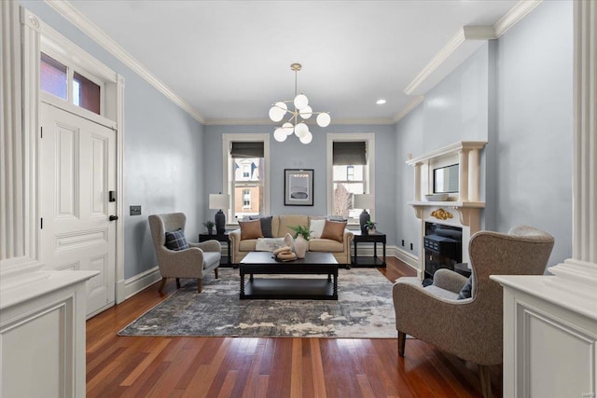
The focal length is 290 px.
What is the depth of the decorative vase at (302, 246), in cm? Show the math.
Opposite edges: (301, 235), (298, 258)
Actual size: about 29.4 cm
Apparent size = sqrt((301 - 298)^2 + (258 - 235)^2) = 23 px
Depth = focal length * actual size / apparent size = 290 * 29.4 / 23 = 370.7 cm
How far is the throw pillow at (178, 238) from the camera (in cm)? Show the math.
Opposite edges: (164, 243), (188, 243)
Actual size: about 31.0 cm
Apparent size = 188 - 164 = 24 px
Depth = focal length * actual size / apparent size = 290 * 31.0 / 24 = 374.6 cm
